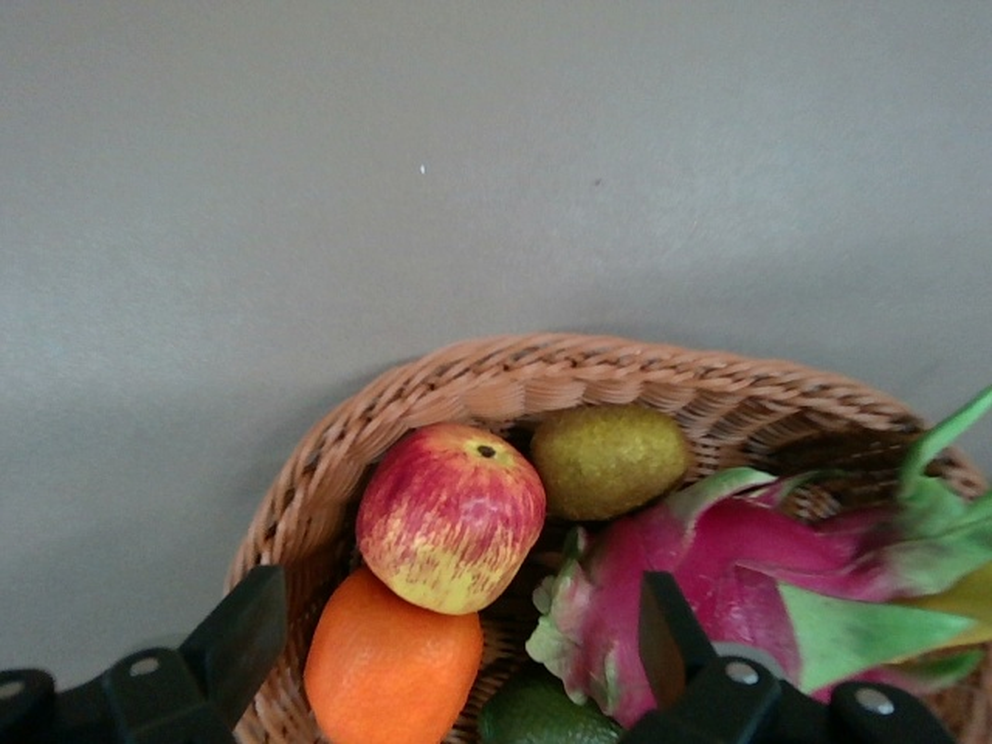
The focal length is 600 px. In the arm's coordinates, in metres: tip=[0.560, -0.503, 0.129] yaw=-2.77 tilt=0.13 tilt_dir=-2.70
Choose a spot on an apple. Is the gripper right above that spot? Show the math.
Apple: pixel (451, 518)
Where the gripper would land: (454, 545)
Error right in the image ≈ -0.001 m
Error up in the image ≈ 0.009 m
Image right, in the arm's axes = (cos(yaw), sin(yaw)) = (cos(-2.77), sin(-2.77)) = (-0.932, -0.363)
Image up, in the arm's axes = (-sin(yaw), cos(yaw)) = (0.363, -0.932)
Move = error right * image right + error up * image up = -0.001 * (-0.932, -0.363) + 0.009 * (0.363, -0.932) = (0.004, -0.008) m
Goal = tip + move = (0.560, -0.503) + (0.004, -0.008) = (0.564, -0.511) m
Length of the move = sqrt(0.004^2 + (-0.008)^2) = 0.009 m
Lined up (within 0.02 m)? 0.009 < 0.02, so yes
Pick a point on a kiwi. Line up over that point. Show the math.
Kiwi: pixel (611, 459)
Where the gripper would land: (454, 545)
Error right in the image ≈ 0.064 m
Error up in the image ≈ 0.023 m
Image right, in the arm's axes = (cos(yaw), sin(yaw)) = (cos(-2.77), sin(-2.77)) = (-0.932, -0.363)
Image up, in the arm's axes = (-sin(yaw), cos(yaw)) = (0.363, -0.932)
Move = error right * image right + error up * image up = 0.064 * (-0.932, -0.363) + 0.023 * (0.363, -0.932) = (-0.051, -0.045) m
Goal = tip + move = (0.560, -0.503) + (-0.051, -0.045) = (0.509, -0.548) m
Length of the move = sqrt((-0.051)^2 + (-0.045)^2) = 0.068 m
Lined up before moving (within 0.02 m)? 0.068 >= 0.02, so no
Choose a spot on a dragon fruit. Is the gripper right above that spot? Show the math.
Dragon fruit: pixel (743, 582)
Where the gripper would land: (454, 545)
Error right in the image ≈ 0.100 m
Error up in the image ≈ -0.014 m
Image right, in the arm's axes = (cos(yaw), sin(yaw)) = (cos(-2.77), sin(-2.77)) = (-0.932, -0.363)
Image up, in the arm's axes = (-sin(yaw), cos(yaw)) = (0.363, -0.932)
Move = error right * image right + error up * image up = 0.100 * (-0.932, -0.363) + (-0.014) * (0.363, -0.932) = (-0.098, -0.023) m
Goal = tip + move = (0.560, -0.503) + (-0.098, -0.023) = (0.462, -0.526) m
Length of the move = sqrt((-0.098)^2 + (-0.023)^2) = 0.101 m
Lined up (within 0.02 m)? 0.101 >= 0.02, so no
